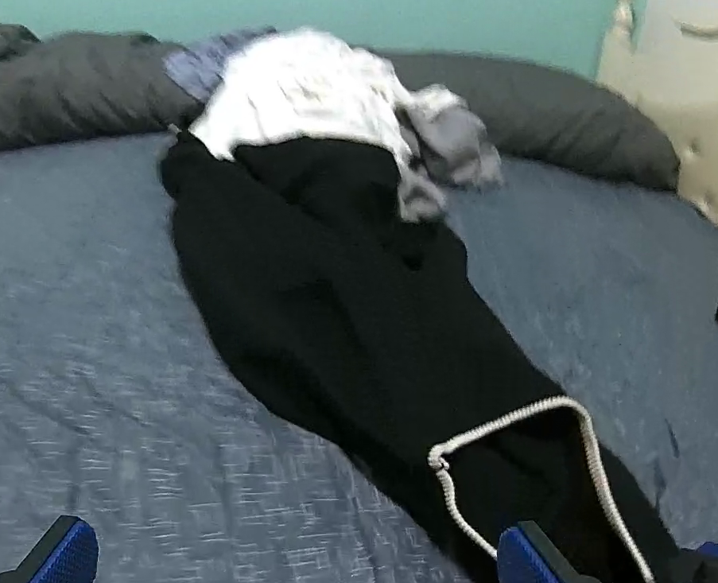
Depth check: which is nearer the camera, the point at (378,460) or the point at (309,92)?
A. the point at (378,460)
B. the point at (309,92)
A.
Could you estimate how far the point at (650,133) is from the camera?
A. 222.3cm
B. 95.8cm
C. 145.9cm
D. 62.9cm
B.
What is the distance between the camera and the point at (622,274)?
A. 64.1cm
B. 127.4cm
A.
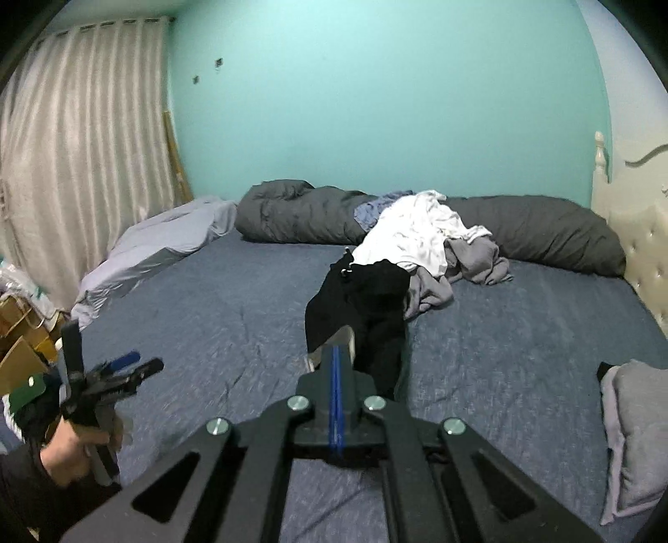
Depth check: which is nearer the camera, the point at (405,97) or the point at (235,393)?
A. the point at (405,97)
B. the point at (235,393)
B.
Could you estimate how far the point at (426,83) is from the camera?
A. 45.1cm
B. 24.1cm
C. 158.1cm
D. 84.4cm
D.
What is the distance between the camera and the point at (418,163)?
A. 107.2cm
B. 70.9cm
A.
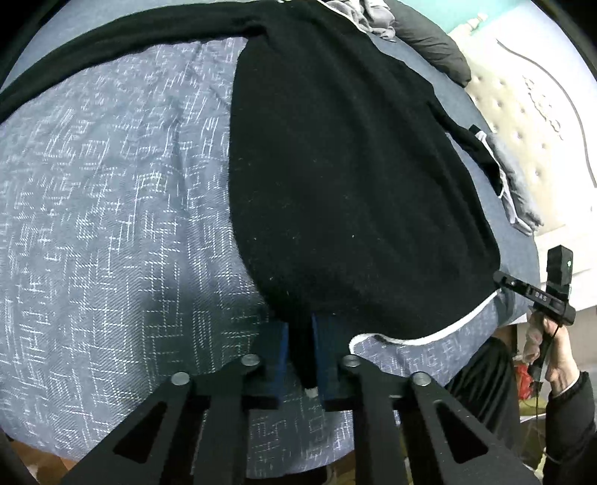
Depth check: which is nearer the camera, the point at (294,79) or the point at (439,102)?
A. the point at (439,102)
B. the point at (294,79)
B.
Could you estimate how far the point at (436,208) is from the camera?
A. 11.1cm
B. 22.7cm
B.
What is the distance between the camera and the point at (271,65)?
A. 6.2cm
B. 32.7cm
C. 18.8cm
D. 10.8cm
C.
